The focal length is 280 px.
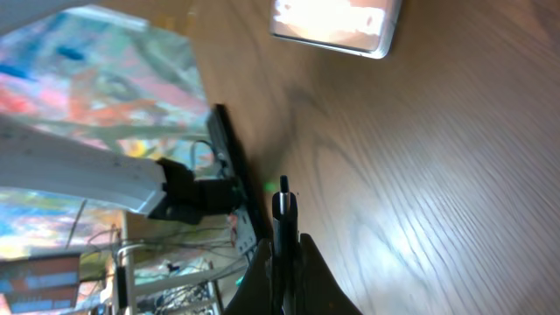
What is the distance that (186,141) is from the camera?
122.0 centimetres

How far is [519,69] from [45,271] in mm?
2017

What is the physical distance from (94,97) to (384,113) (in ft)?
3.016

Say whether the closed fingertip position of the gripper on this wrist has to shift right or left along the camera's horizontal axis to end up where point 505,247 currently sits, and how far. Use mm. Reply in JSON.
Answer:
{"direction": "right", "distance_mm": 171}

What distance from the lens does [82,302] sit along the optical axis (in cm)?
206.4

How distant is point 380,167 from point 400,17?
152 millimetres

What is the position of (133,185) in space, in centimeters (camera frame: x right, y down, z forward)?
(-17.6, 3.6, 34.7)

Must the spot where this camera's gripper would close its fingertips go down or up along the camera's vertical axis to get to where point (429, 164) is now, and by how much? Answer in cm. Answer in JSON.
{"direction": "up", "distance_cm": 2.7}

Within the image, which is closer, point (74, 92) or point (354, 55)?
point (354, 55)

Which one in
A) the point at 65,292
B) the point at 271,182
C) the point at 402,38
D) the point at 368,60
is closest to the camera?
the point at 402,38

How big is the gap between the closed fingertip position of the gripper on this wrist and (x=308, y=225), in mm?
295

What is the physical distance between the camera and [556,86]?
7.54 inches

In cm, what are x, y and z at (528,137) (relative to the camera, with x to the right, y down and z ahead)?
(18.1, -1.3, 20.2)

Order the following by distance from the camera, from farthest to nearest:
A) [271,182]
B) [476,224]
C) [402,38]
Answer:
[271,182] → [402,38] → [476,224]

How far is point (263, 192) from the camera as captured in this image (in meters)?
0.470

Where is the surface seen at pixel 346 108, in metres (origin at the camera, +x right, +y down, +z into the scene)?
(0.081, -0.056, 0.335)

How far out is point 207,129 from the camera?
0.605 meters

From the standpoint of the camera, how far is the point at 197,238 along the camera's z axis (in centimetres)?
46.3

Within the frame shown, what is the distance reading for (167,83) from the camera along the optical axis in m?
0.941

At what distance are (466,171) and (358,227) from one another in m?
0.126

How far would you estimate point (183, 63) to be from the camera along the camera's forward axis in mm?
898

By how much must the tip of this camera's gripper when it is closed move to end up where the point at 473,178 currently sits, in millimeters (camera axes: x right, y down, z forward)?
(159, -17, 133)

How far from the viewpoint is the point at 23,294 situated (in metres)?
1.597

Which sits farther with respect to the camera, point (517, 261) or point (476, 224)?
point (476, 224)

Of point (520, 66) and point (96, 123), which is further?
point (96, 123)

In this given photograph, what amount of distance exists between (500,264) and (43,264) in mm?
1888

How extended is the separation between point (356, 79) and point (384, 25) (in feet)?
0.205
